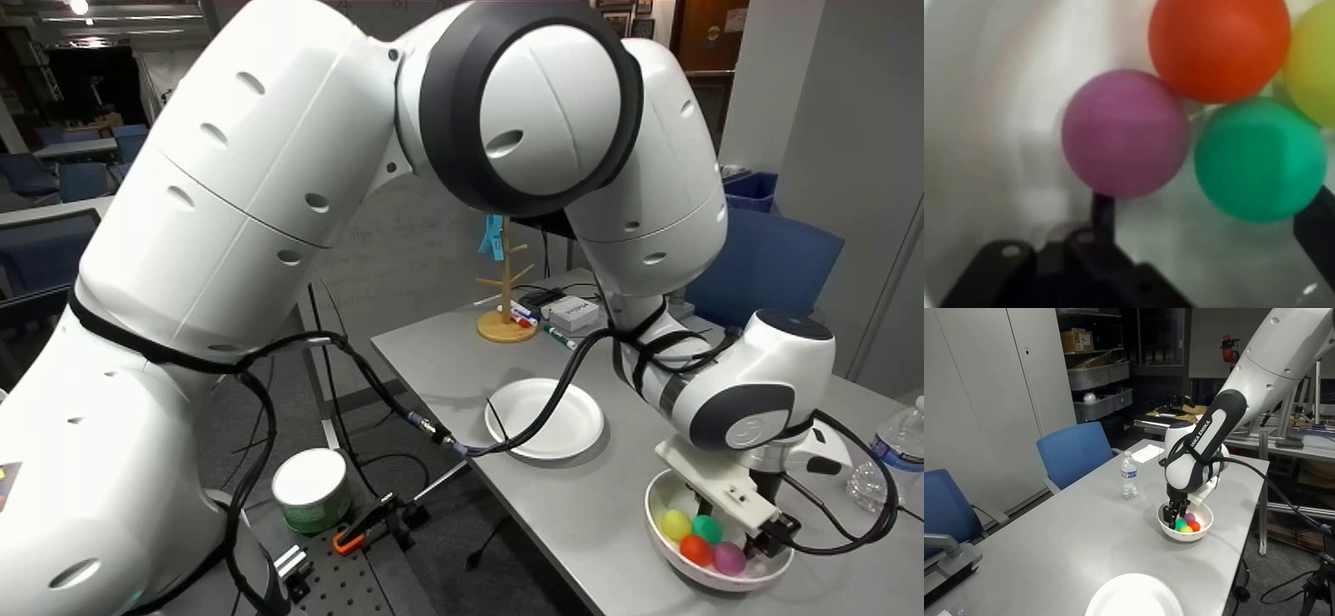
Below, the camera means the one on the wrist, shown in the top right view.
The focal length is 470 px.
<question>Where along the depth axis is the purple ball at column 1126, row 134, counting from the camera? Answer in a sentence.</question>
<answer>Seen from the camera, the purple ball at column 1126, row 134 lies at a depth of 13.3 cm.</answer>
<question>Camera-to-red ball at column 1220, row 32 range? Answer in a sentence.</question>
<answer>The picture puts the red ball at column 1220, row 32 at a depth of 11.7 cm.</answer>
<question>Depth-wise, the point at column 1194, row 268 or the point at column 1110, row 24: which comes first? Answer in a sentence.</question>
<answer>Out of the point at column 1194, row 268 and the point at column 1110, row 24, closest to the camera is the point at column 1110, row 24.</answer>
